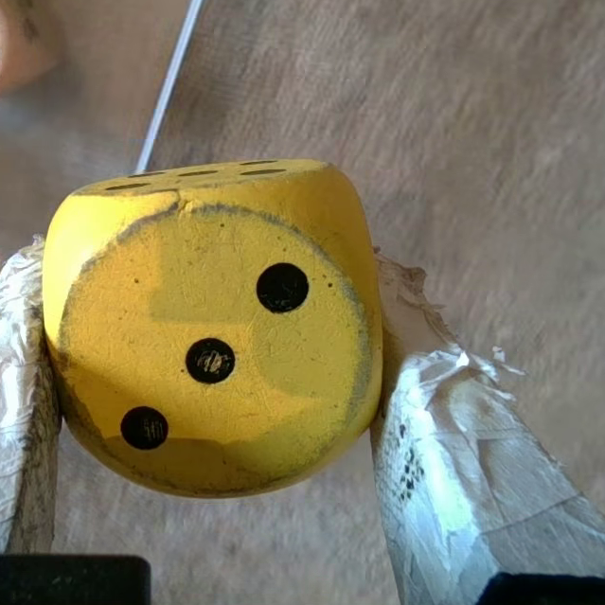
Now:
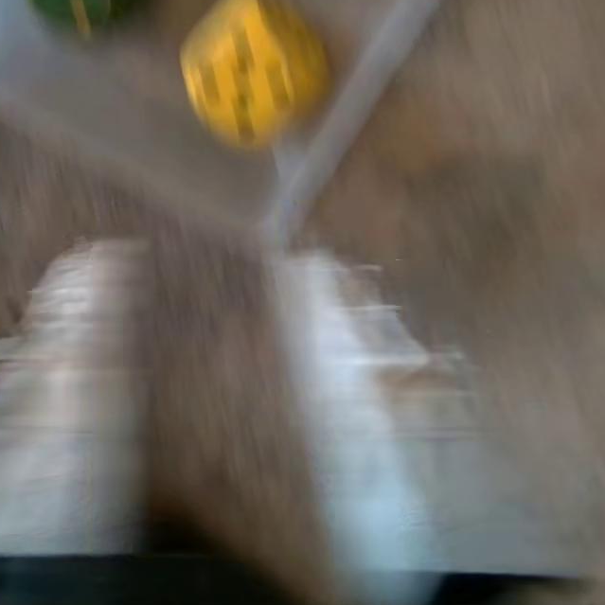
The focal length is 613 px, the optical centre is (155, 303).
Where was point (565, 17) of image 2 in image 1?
[288, 126]
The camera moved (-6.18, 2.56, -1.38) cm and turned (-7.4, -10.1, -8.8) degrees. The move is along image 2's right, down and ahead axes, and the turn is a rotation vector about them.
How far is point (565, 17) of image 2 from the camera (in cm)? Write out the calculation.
Same point in image 1: (288, 126)
Lens distortion: too large to triangulate
Depth ≈ 28.3 cm
